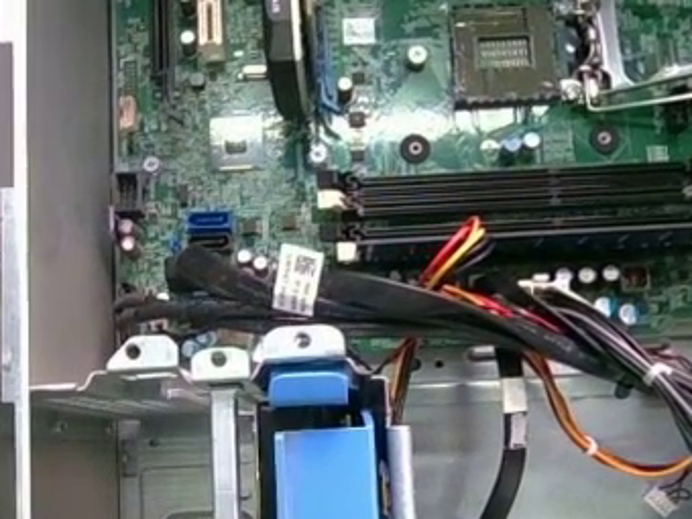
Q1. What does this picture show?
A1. It shows the inside of an opened desktop computer, with a green circuit board, bundled cables and a bright blue plastic part at the bottom.

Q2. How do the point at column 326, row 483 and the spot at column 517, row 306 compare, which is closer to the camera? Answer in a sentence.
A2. Pretty sure it's the point at column 326, row 483.

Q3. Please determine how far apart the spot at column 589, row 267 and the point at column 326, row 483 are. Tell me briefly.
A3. Looks like 18.3cm.

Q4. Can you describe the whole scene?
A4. An open computer case is seen from above, with a green motherboard filling the upper part of the view. Thick black cables with a white label run across the middle, and red, yellow and orange wires branch off them. Below the board are bare grey metal and a bright blue plastic piece held in a metal bracket.

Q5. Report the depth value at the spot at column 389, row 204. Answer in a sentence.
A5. It's about 31.4cm away.

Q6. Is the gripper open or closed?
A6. I can't tell, because no gripper fingers are clearly visible in the photo.

